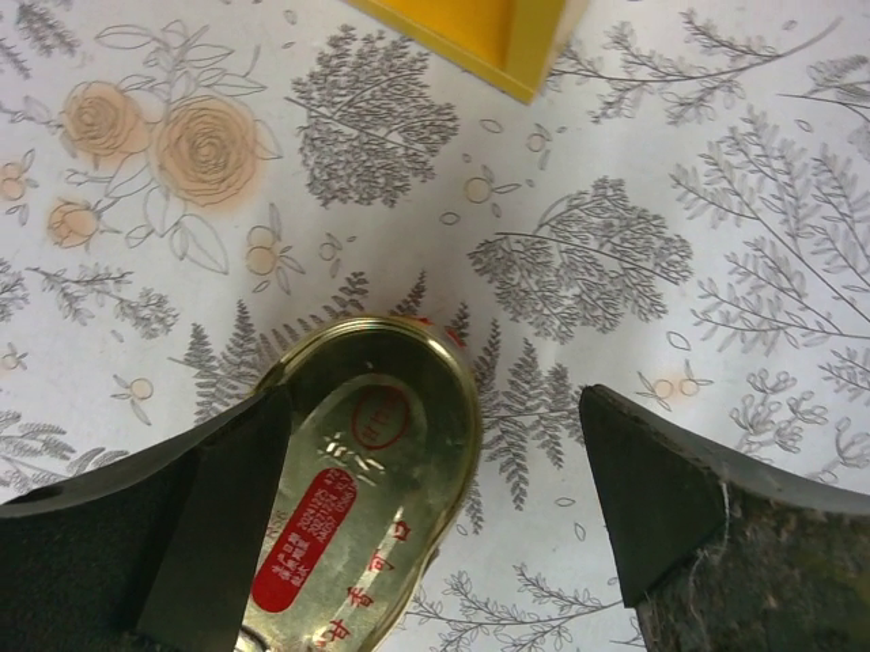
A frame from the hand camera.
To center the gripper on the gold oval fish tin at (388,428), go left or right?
Looks like left.
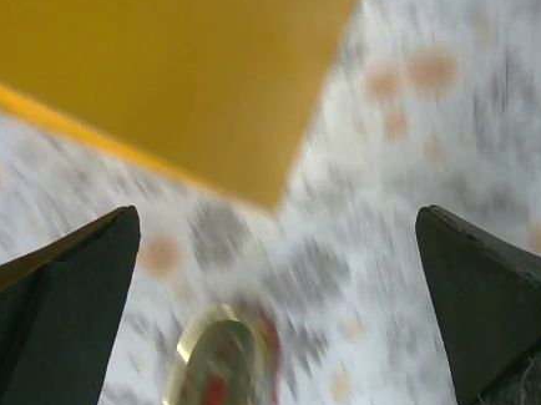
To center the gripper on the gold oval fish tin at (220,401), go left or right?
Looks like left.
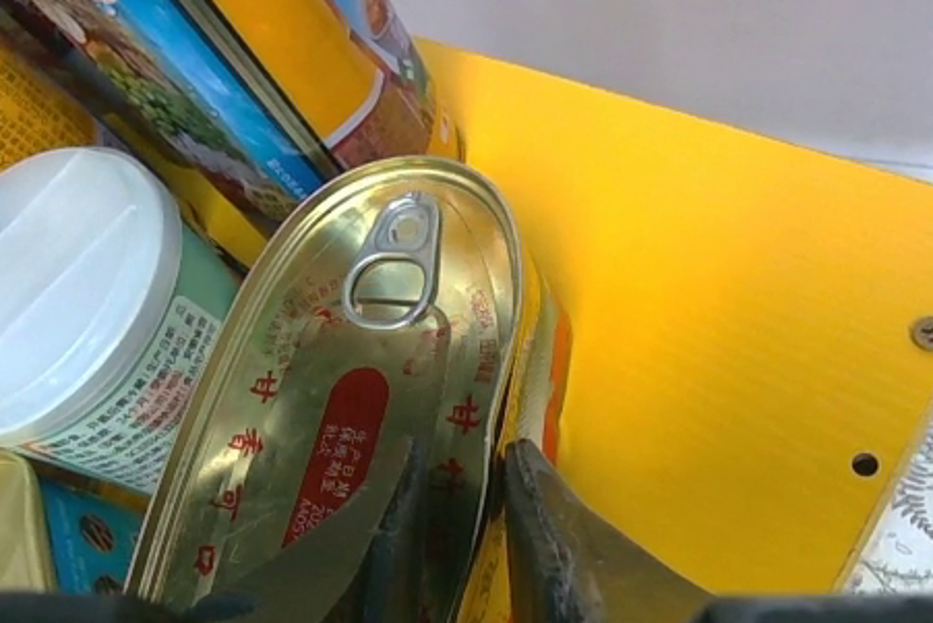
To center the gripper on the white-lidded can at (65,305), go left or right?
Looks like left.
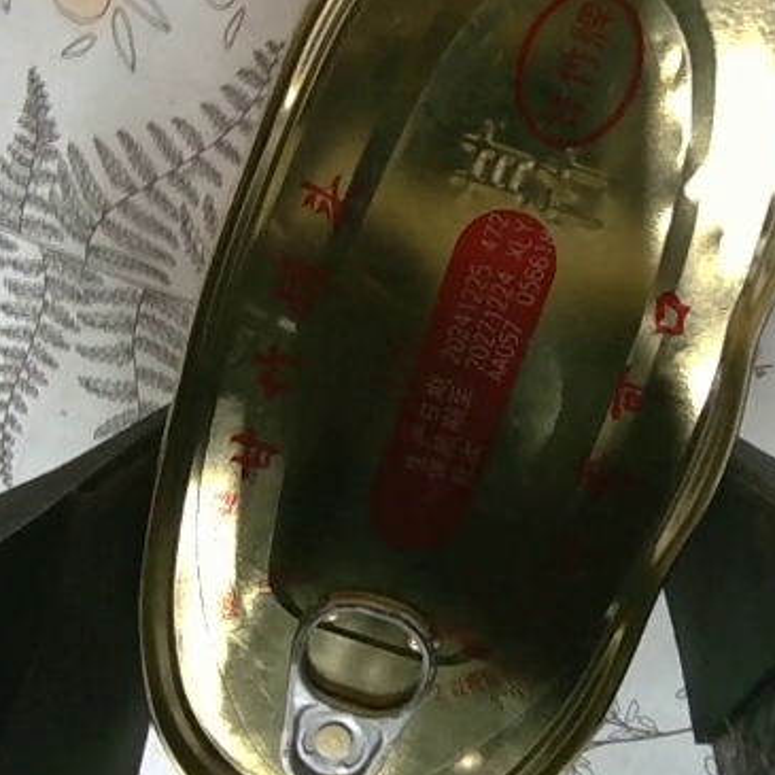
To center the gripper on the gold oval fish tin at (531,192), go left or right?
Looks like right.
